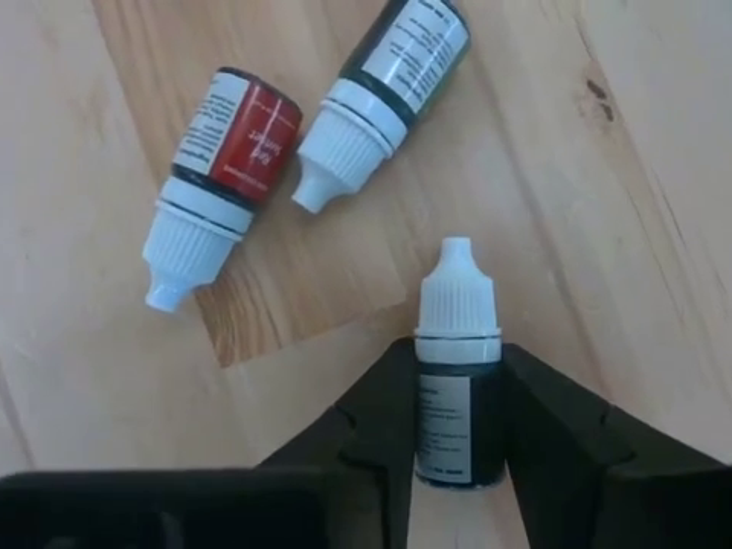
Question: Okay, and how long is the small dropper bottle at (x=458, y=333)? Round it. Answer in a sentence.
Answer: The overall length of the small dropper bottle at (x=458, y=333) works out to 4 cm.

